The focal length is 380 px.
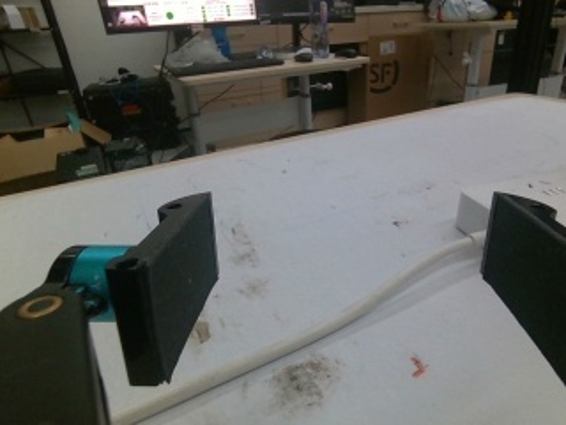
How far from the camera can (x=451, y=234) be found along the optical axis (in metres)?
0.270

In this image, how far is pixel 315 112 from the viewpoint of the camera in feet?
9.269

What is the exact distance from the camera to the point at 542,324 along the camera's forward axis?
0.078m

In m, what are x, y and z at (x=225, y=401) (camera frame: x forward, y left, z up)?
(0.168, 0.025, -0.082)

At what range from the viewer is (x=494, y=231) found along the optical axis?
0.329 feet

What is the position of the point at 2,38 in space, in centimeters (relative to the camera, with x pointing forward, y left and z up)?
(263.6, 181.6, 113.6)

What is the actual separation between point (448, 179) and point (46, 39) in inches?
123.08

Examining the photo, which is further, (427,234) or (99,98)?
(99,98)

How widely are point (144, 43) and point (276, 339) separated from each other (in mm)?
3100

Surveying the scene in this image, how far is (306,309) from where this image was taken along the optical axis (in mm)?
215

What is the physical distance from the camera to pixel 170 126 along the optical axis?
2.707 metres

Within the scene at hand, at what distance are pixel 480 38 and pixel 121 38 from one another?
2.386 metres

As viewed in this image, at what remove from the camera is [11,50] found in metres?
2.679

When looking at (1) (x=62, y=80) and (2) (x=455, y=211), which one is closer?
(2) (x=455, y=211)

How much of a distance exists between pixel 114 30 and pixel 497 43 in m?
2.601

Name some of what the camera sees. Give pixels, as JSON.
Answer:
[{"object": "cord", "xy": [358, 310]}]

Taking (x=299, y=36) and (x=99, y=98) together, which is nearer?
(x=299, y=36)

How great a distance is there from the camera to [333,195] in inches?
13.57
